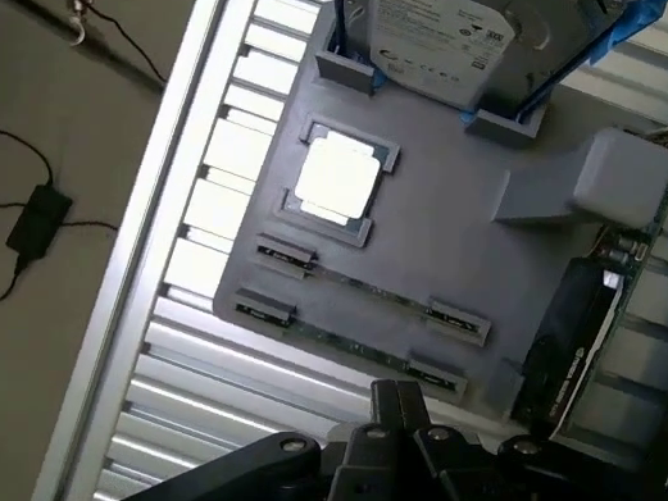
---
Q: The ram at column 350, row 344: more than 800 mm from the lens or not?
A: no
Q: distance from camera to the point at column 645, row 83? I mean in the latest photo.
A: 304 mm
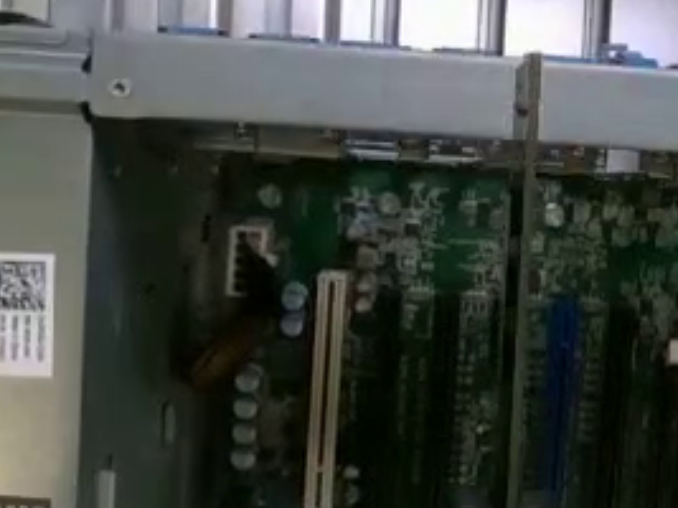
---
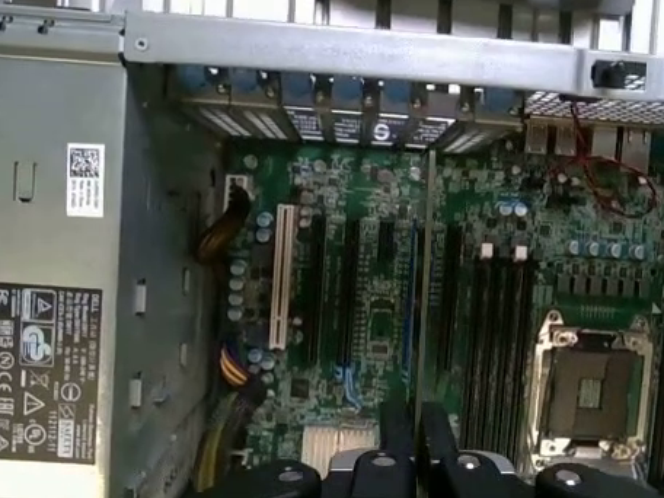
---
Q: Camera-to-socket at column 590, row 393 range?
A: 353 mm
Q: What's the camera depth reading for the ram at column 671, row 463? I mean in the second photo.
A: 354 mm
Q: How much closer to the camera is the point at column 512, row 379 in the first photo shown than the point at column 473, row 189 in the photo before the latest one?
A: 80 mm
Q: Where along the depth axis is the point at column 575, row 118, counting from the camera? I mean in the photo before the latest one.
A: 200 mm
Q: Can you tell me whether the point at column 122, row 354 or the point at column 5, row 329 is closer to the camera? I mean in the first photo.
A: the point at column 122, row 354
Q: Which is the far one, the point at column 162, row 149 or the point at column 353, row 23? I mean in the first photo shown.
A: the point at column 162, row 149
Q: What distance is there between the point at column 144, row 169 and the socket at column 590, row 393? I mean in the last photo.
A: 294 mm
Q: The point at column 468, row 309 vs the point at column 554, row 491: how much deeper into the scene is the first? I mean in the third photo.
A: 256 mm
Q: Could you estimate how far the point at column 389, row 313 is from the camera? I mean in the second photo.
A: 354 mm
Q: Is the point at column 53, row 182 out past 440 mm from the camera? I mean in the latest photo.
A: no
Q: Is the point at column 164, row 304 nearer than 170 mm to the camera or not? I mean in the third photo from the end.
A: no
